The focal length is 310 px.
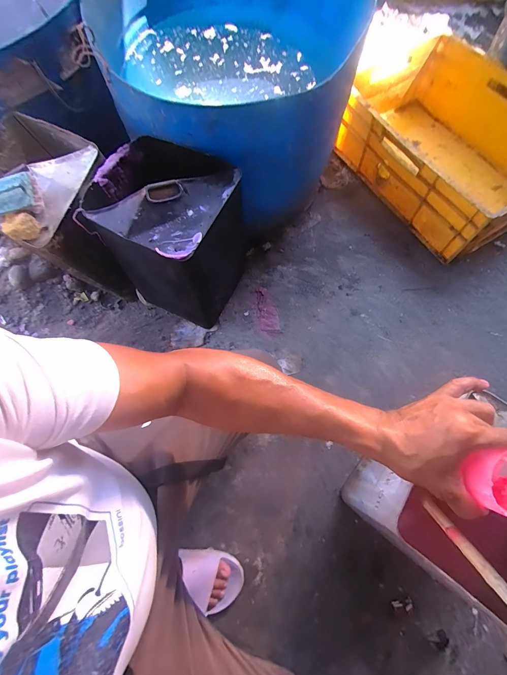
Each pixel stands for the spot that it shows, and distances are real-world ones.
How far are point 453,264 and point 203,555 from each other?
0.982 metres

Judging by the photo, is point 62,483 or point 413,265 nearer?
point 62,483

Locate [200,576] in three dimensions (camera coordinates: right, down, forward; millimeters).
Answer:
(-106, 481, 629)

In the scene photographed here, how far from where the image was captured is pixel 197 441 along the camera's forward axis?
20.49 inches

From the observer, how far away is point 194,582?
621 millimetres

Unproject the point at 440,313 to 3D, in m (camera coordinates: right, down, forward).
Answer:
(0.510, -0.066, 0.852)

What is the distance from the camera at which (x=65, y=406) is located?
0.241 meters

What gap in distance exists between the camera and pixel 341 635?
63.1 cm

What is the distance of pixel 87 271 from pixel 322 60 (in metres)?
0.799

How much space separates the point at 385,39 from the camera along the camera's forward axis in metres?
1.220

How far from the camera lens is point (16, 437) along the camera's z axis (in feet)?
0.702

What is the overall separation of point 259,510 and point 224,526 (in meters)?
0.086

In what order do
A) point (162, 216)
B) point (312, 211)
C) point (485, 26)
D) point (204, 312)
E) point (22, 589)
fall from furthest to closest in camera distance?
point (485, 26) > point (312, 211) > point (204, 312) > point (162, 216) > point (22, 589)

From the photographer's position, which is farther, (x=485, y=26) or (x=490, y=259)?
(x=485, y=26)

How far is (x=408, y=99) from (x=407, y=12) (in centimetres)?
49.4

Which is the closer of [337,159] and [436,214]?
[436,214]

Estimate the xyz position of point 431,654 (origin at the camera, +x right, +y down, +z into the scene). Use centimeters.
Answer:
(34.5, 61.4, 60.6)

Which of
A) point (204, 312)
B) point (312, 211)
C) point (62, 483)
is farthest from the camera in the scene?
point (312, 211)

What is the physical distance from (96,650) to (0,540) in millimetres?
136

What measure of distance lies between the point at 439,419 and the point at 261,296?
0.648 m

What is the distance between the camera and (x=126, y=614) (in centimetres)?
28.2

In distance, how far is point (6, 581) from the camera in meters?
0.187

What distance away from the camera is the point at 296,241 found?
38.06 inches
